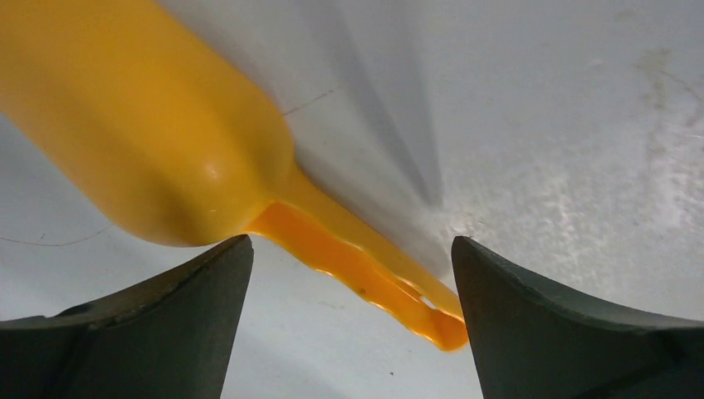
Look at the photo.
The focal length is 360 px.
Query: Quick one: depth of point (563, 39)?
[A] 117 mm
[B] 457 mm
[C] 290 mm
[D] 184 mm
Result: [A]
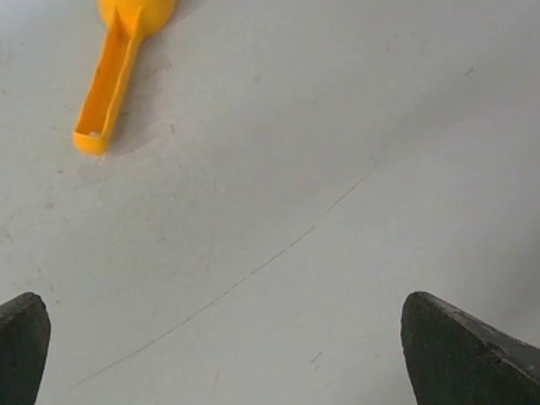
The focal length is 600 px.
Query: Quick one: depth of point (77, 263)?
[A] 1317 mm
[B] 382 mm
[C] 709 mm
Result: [B]
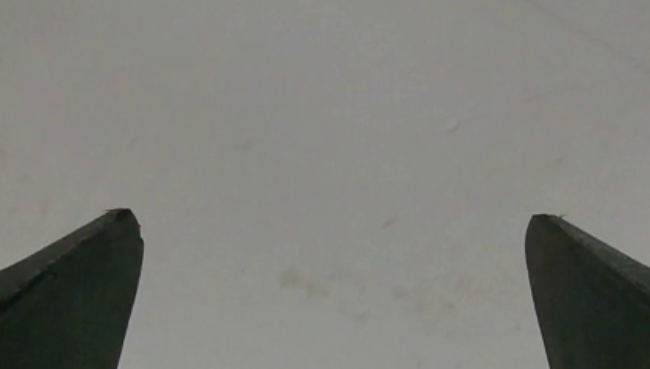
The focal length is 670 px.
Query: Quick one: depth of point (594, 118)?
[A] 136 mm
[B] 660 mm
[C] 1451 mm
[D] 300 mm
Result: [D]
